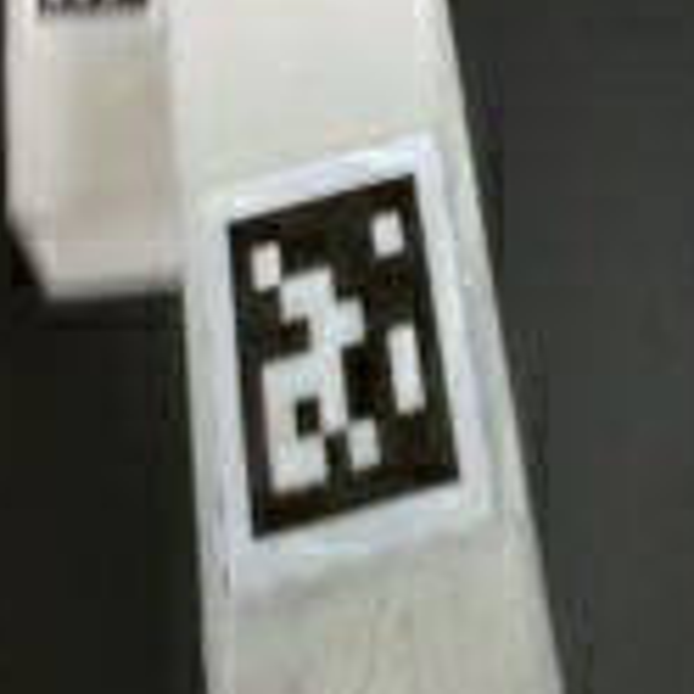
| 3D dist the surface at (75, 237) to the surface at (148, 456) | 31 mm |
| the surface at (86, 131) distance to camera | 159 mm |
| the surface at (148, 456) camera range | 182 mm |
